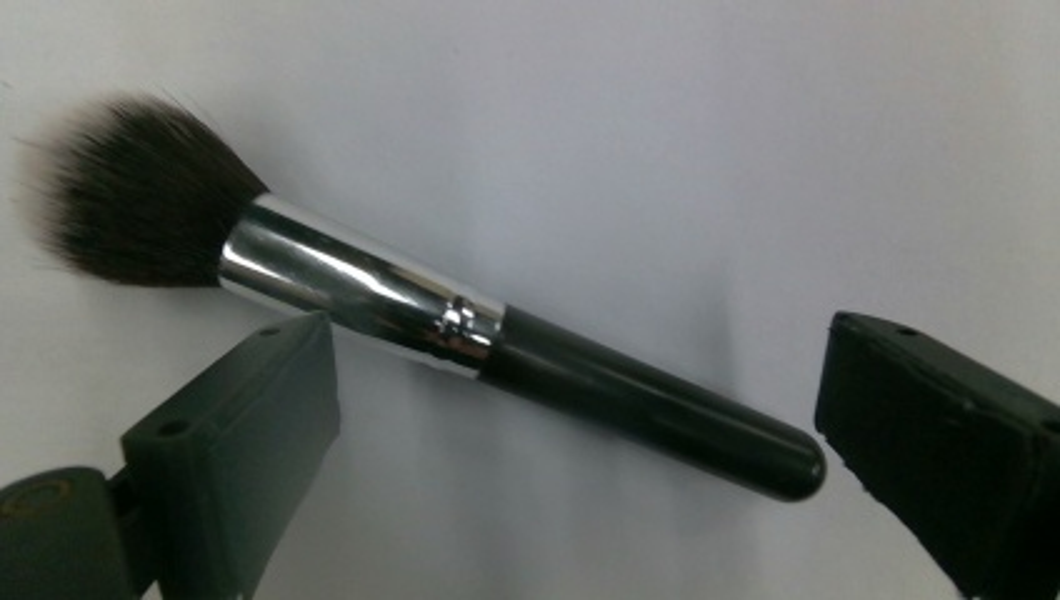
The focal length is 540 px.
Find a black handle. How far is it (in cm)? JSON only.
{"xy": [553, 368], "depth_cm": 10.9}
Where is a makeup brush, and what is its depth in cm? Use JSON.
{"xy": [163, 218], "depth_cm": 9.3}
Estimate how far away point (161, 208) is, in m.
0.092
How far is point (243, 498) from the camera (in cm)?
6.4
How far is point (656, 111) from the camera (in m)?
0.122
